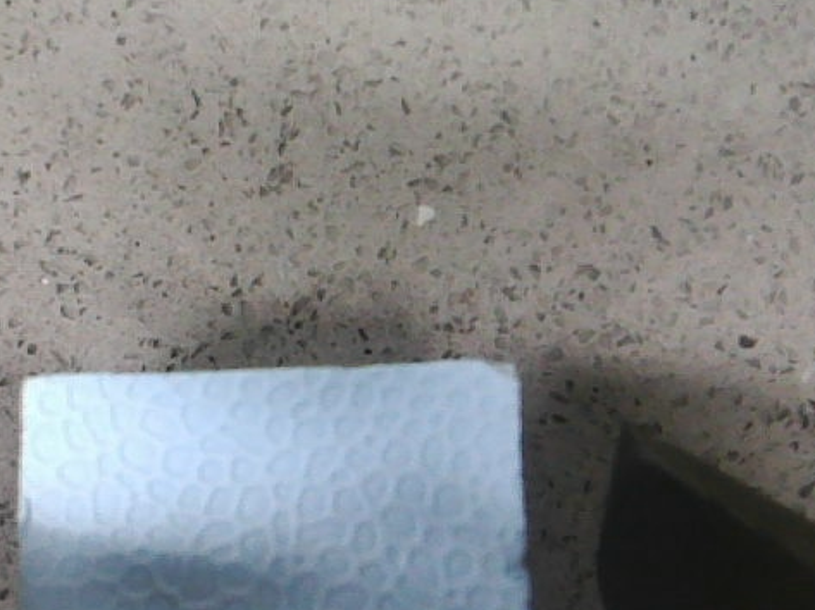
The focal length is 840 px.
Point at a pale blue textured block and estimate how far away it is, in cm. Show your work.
Position in the image: (273, 559)
Endpoints: (23, 559), (521, 559)
Size in the image = 521 − 23 = 498 px
Physical size ≈ 5.7 cm
Distance = focal length × physical size ÷ size in the image = 840 × 5.7 ÷ 498 = 9.6 cm
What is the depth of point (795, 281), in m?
0.16
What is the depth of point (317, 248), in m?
0.17
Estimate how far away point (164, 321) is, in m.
0.16
